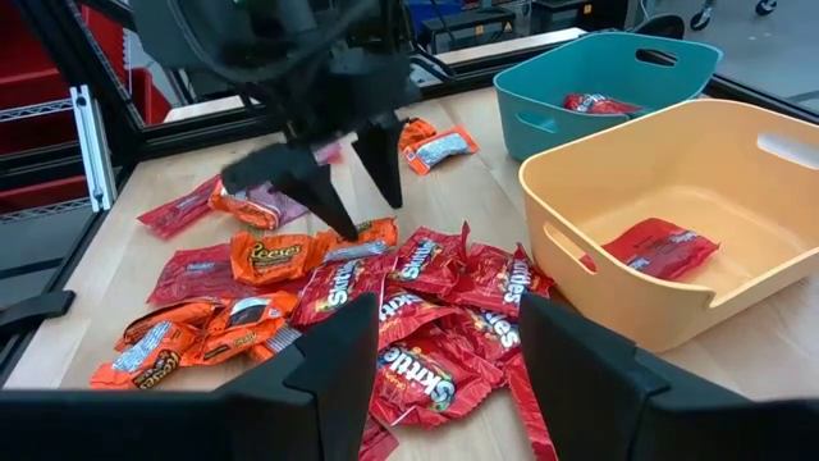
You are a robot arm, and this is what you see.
- fingertip-to-orange bin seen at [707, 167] lateral offset: 23.8 cm right.
- L/R offset from the gripper to the orange candy packet seen at [149, 360]: 18.8 cm left.
- fingertips to the orange bin along approach axis: 25.0 cm.
